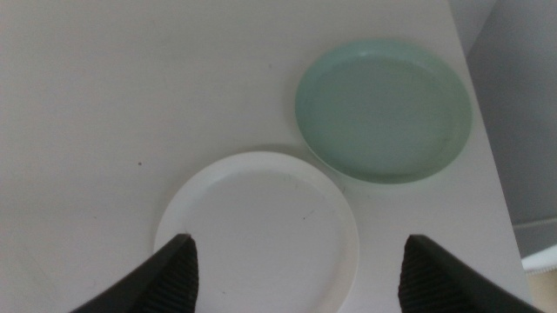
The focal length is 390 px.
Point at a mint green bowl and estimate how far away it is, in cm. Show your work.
Pixel: (384, 111)
Edges: (295, 111), (471, 111)
Size in pixels = 471 - 295 = 176 px
True size ≈ 18.6 cm
Distance = focal length · true size / size in pixels = 390 · 18.6 / 176 = 41.2 cm
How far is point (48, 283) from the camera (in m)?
0.370
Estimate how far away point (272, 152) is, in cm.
39.6
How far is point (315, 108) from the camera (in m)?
0.441
